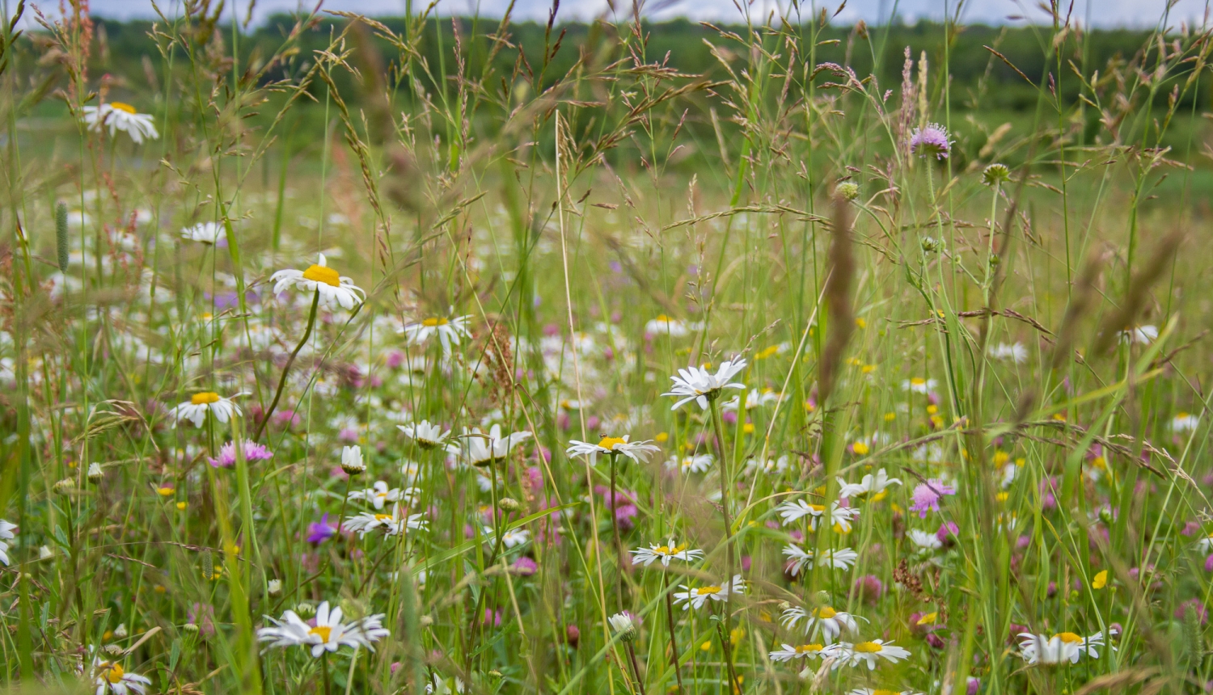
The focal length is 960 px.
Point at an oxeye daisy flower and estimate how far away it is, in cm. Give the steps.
Pixel: (323, 631)
Edge pixels: (257, 631), (388, 631)
Apparent size = 388 - 257 = 131 px
Real size ~ 5.0 cm
Depth = focal length * real size / apparent size = 960 * 5.0 / 131 = 36.6 cm
